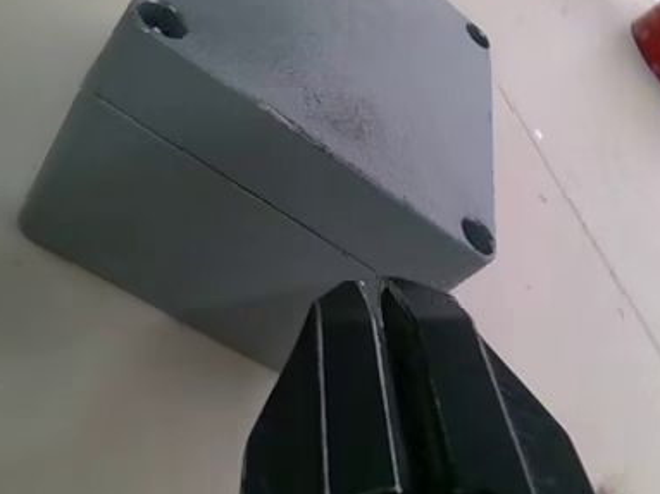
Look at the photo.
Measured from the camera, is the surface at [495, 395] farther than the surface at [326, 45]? No.
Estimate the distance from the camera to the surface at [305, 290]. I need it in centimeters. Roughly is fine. 12 cm.
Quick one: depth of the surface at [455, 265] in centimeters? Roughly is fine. 12 cm.
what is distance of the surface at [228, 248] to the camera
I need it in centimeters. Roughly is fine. 12 cm.
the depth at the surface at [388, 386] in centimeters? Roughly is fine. 7 cm.
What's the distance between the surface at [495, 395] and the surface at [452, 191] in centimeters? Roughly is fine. 6 cm.
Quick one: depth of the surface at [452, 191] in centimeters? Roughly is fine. 12 cm.
